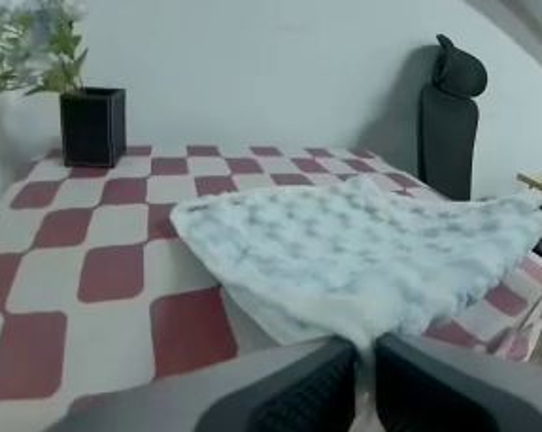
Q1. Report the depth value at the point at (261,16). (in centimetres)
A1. 57.1 centimetres

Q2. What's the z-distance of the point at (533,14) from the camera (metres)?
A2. 0.718 metres

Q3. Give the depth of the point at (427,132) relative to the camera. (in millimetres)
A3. 666 millimetres

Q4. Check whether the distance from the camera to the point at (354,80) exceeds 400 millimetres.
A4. yes

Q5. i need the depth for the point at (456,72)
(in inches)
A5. 26.3 inches

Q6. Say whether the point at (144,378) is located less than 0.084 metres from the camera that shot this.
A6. no

